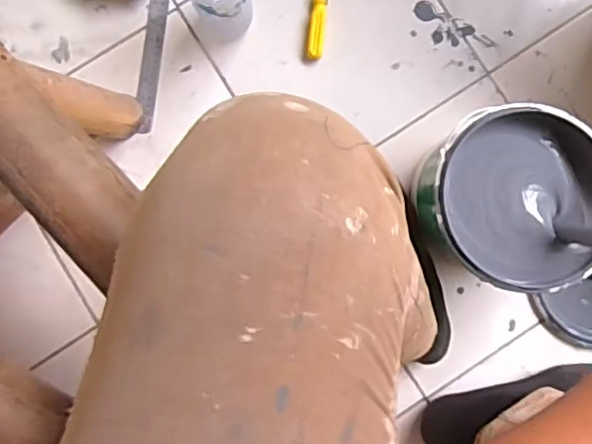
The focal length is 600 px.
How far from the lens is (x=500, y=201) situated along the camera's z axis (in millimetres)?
610

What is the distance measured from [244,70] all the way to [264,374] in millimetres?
562

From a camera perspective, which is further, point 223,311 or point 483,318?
point 483,318

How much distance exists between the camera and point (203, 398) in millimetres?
272

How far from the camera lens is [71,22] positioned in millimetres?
778

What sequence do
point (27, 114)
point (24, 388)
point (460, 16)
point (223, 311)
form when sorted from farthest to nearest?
point (460, 16) > point (27, 114) > point (24, 388) > point (223, 311)

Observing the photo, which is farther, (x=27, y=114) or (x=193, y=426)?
(x=27, y=114)

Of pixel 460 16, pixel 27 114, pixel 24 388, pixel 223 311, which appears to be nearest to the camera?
pixel 223 311

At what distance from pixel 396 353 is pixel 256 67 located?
1.713 ft

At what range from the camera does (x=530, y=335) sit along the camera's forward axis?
78.1cm

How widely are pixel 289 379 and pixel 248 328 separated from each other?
0.03m

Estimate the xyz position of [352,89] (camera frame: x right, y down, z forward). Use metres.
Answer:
(0.074, -0.174, 0.763)

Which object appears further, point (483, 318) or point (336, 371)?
point (483, 318)

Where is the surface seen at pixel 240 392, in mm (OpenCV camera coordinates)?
(-23, 73, 274)

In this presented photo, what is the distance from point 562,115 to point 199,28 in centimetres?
46.5

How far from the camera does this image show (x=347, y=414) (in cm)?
30.2

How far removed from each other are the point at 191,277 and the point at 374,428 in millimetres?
129

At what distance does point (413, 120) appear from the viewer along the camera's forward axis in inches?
29.97

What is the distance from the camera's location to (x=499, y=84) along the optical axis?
766mm

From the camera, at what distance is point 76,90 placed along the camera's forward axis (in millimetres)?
603

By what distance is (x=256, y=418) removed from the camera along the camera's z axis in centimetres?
27.8

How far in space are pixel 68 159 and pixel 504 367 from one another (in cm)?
59.7

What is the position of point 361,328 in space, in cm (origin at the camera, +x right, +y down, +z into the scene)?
(3.2, 5.1, 30.1)
